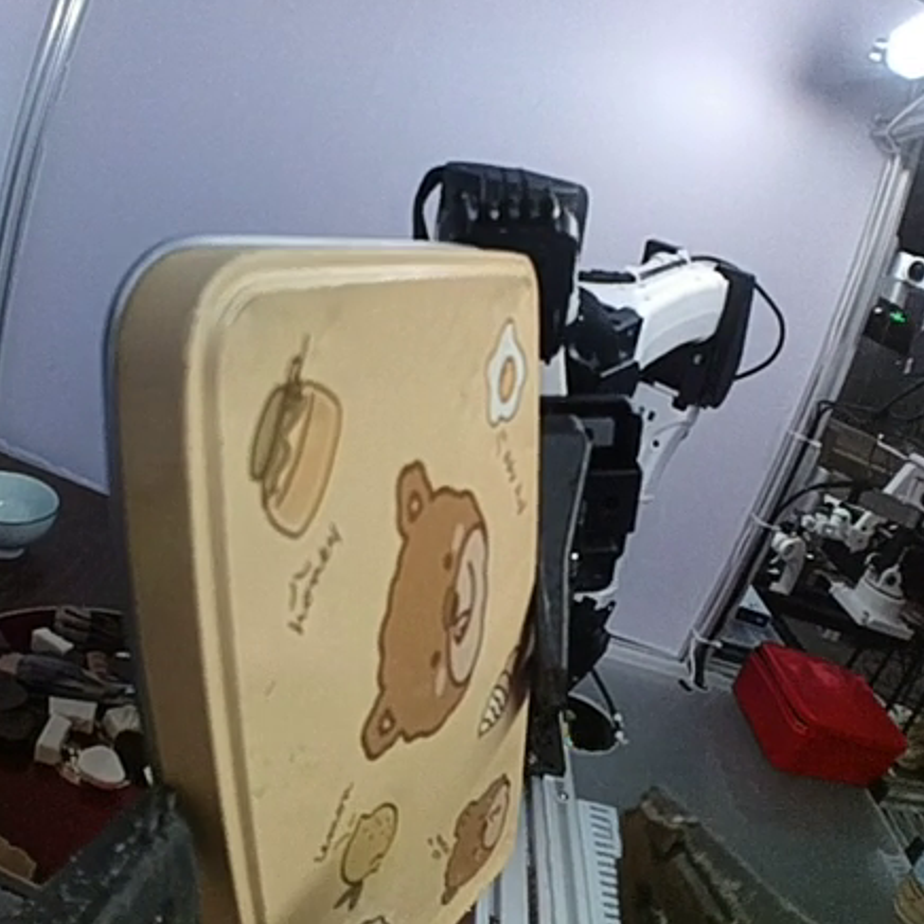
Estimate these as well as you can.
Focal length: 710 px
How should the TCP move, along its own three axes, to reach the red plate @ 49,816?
left by 22.9 centimeters, down by 28.3 centimeters, forward by 18.9 centimeters

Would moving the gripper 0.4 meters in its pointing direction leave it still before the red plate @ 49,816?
no

